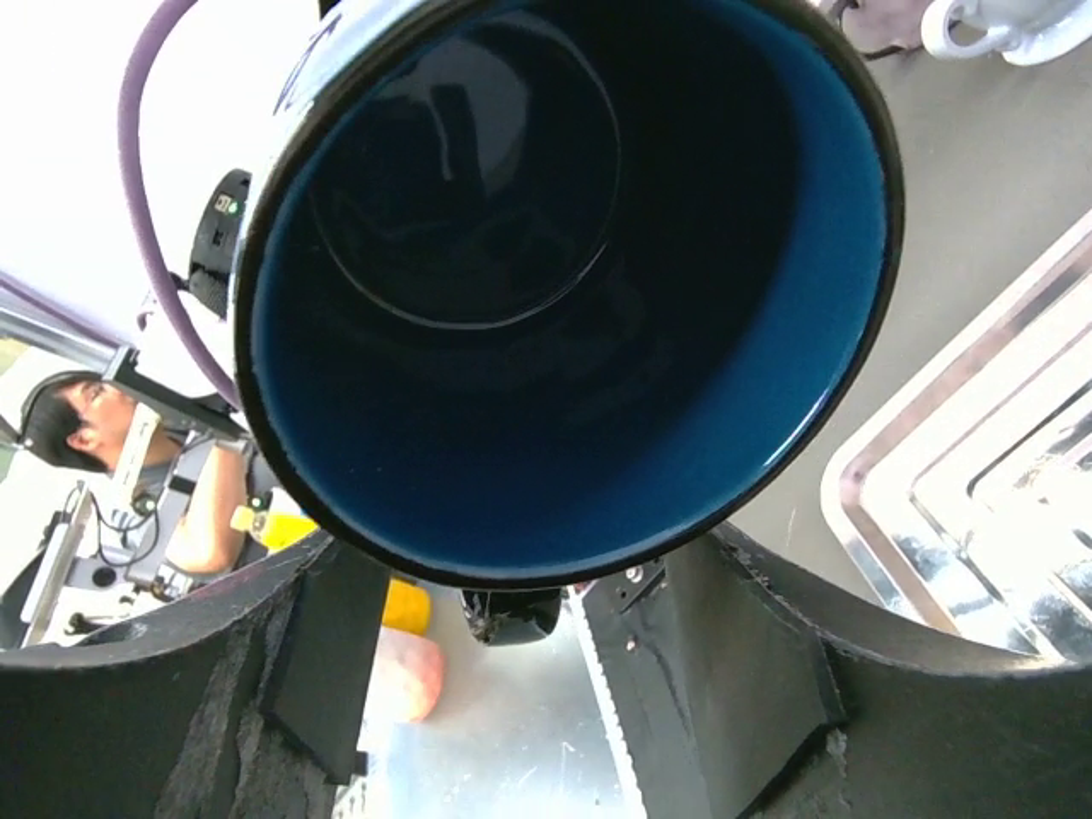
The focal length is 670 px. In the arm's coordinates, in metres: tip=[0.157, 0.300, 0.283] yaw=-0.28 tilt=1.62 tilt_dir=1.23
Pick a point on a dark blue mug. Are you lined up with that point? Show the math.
Dark blue mug: at (567, 256)
Going straight down, the gripper lands at: (1060, 749)
Error right in the image ~ 0.038 m, after correcting for the viewing angle (in raw pixels, the point is left of the landing spot)
Error up in the image ~ 0.036 m
Image right, in the arm's axes = (cos(yaw), sin(yaw)) = (cos(-0.28), sin(-0.28)) = (0.961, -0.276)
Image up, in the arm's axes = (-sin(yaw), cos(yaw)) = (0.276, 0.961)
Move = error right * image right + error up * image up = 0.038 * (0.961, -0.276) + 0.036 * (0.276, 0.961) = (0.046, 0.024) m
Target = tip + move = (0.157, 0.300) + (0.046, 0.024) = (0.203, 0.324) m
Length of the move = sqrt(0.046**2 + 0.024**2) = 0.052 m
Lined up (within 0.02 m)? 0.052 >= 0.02, so no
